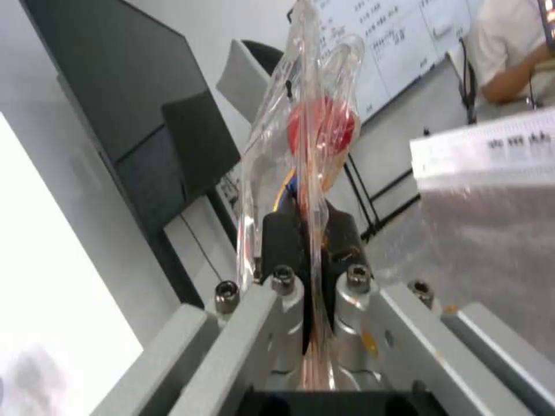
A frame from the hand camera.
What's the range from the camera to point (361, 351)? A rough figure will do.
9 centimeters

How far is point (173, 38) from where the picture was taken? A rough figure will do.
123 centimeters

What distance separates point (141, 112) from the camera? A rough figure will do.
80 centimeters

